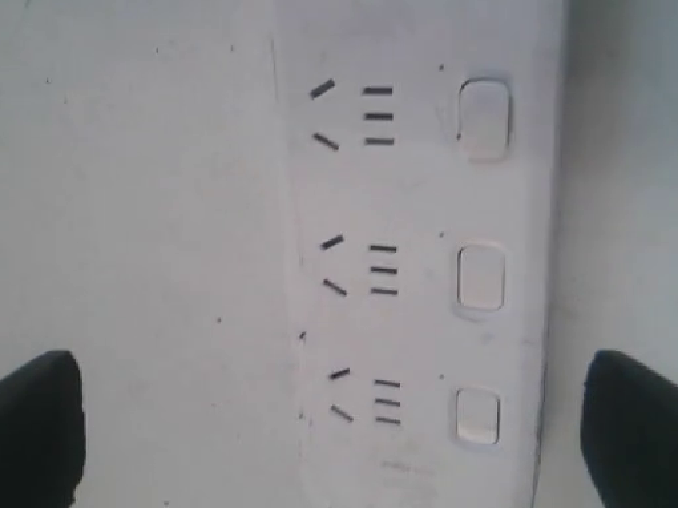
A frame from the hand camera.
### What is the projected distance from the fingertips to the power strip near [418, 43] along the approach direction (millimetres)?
Along the gripper's pointing direction, the power strip near [418, 43] lies ahead of the fingertips by 48 mm.

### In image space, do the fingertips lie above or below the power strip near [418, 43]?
The fingertips appear below the power strip near [418, 43] in the image.

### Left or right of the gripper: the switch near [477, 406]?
Relative to my fingers, the switch near [477, 406] is on my right.

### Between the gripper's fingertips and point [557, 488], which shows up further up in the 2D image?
In the 2D image, the gripper's fingertips appear further up.

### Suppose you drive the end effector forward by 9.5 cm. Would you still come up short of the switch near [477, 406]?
No.

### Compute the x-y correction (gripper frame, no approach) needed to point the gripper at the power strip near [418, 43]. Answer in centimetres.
The alignment correction needed for the power strip near [418, 43] in the tool frame is 1.9 cm to the right and 5.8 cm up.

